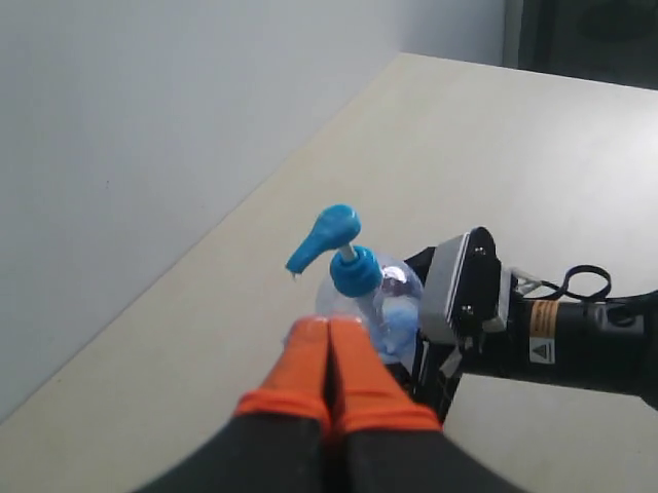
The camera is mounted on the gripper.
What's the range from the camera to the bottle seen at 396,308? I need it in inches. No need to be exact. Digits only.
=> 14
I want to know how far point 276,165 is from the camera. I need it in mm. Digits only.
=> 791
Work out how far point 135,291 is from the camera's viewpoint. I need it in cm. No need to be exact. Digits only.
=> 65
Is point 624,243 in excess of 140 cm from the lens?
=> no
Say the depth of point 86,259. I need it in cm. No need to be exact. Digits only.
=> 58
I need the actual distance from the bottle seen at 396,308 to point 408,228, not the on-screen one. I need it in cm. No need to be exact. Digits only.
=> 32
